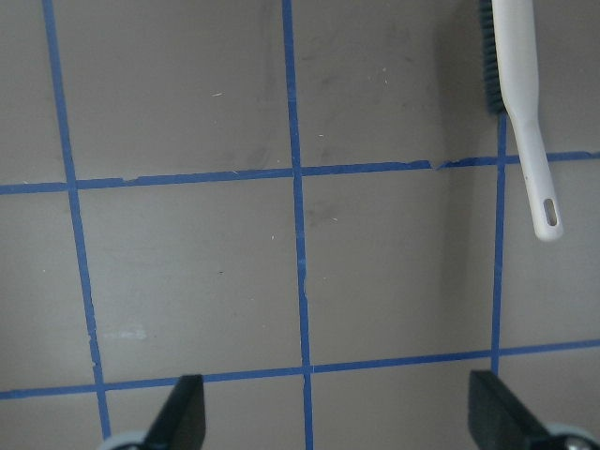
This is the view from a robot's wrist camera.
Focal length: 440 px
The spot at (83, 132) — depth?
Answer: 0.463 m.
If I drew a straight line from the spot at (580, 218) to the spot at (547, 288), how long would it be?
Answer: 0.093 m.
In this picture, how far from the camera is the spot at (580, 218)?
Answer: 0.522 m.
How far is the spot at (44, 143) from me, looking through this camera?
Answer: 0.462 m.
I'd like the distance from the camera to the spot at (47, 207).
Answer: 0.474 m.
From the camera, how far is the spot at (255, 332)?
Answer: 0.517 m.
